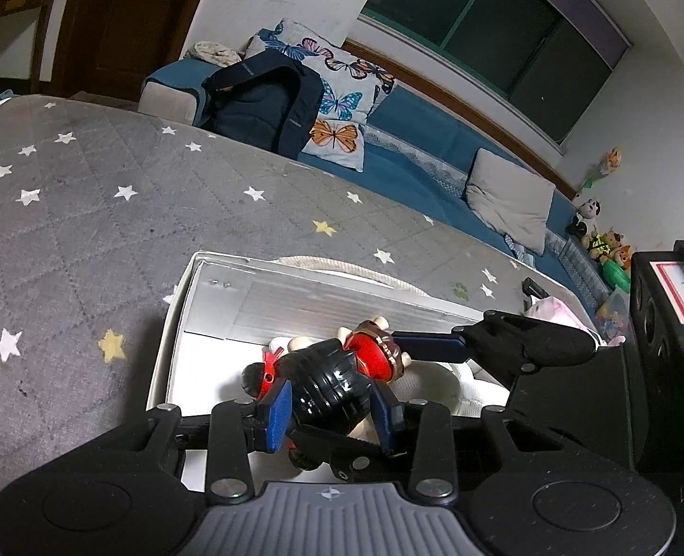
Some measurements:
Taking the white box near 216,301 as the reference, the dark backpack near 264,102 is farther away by 0.847 m.
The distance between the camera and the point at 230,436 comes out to 0.077 m.
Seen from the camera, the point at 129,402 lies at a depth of 0.167 m.
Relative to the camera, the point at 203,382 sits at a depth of 0.196 m.
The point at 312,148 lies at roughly 1.322 m from the camera.
